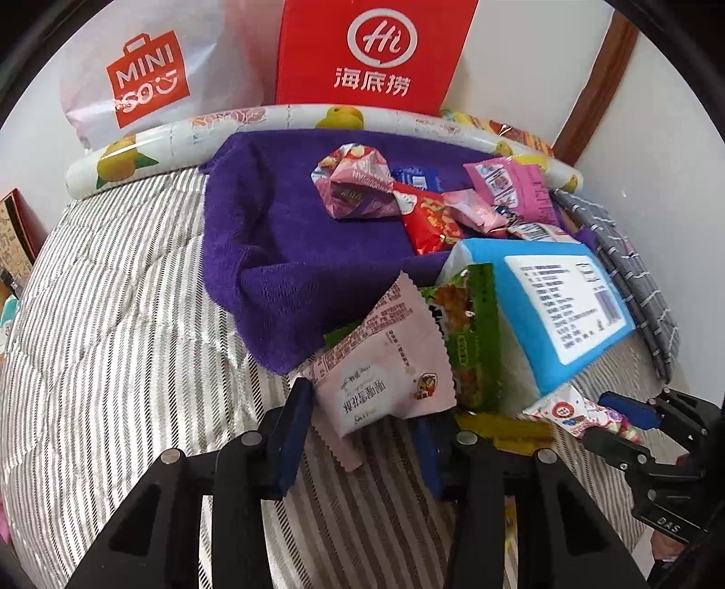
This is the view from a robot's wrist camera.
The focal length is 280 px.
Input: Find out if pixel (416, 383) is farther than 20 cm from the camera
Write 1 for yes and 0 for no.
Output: 0
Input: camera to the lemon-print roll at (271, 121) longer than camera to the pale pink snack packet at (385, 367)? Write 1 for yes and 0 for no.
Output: 1
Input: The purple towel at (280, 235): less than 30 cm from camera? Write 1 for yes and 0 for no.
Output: 1
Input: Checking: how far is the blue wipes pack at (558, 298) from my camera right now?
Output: 12.1 cm.
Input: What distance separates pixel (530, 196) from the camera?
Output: 21.8 cm.
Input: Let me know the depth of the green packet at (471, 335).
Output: 10.8 cm.
